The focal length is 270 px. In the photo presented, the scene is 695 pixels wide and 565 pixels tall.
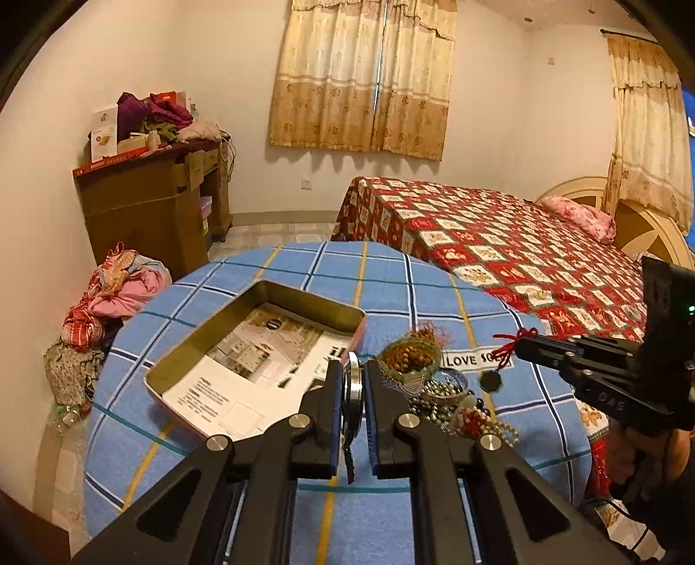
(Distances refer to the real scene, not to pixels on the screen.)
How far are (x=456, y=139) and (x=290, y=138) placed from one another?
1.478 meters

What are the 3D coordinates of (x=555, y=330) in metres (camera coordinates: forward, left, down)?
(0.357, -0.351, 0.054)

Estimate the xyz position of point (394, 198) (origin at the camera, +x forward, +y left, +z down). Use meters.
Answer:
(0.955, -0.165, -0.381)

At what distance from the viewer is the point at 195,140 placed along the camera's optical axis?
1.087 m

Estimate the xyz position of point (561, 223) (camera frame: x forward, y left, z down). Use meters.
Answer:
(1.289, -1.374, -0.495)

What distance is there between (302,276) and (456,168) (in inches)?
94.81

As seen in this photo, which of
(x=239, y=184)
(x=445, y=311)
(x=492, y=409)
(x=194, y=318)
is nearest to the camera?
(x=492, y=409)

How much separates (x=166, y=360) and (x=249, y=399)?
90mm

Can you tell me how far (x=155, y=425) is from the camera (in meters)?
0.179

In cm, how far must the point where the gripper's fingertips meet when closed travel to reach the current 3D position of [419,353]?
14.9

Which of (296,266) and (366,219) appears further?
(366,219)

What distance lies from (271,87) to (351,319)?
2.126 m

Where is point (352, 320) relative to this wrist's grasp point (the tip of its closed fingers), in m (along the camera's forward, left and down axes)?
(0.175, -0.002, -0.011)

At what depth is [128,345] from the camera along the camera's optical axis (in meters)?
0.242

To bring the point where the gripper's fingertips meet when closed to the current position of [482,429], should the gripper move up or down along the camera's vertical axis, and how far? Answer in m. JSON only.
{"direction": "down", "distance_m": 0.082}

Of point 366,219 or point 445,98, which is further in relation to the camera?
point 445,98

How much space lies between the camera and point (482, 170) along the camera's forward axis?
2.217 metres

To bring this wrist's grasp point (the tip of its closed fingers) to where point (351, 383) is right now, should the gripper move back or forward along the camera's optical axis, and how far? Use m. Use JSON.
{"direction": "back", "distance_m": 0.029}

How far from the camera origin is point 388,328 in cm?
33.7

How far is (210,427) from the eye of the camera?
0.197 metres

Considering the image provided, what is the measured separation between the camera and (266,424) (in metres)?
0.213

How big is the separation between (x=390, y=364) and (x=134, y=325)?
0.331 metres

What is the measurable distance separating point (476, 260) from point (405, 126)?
1.861 m

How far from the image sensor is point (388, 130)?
1813 millimetres

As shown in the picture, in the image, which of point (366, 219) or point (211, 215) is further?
point (211, 215)

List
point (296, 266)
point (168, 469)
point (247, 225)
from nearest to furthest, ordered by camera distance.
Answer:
1. point (168, 469)
2. point (296, 266)
3. point (247, 225)

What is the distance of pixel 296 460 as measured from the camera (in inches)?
2.36
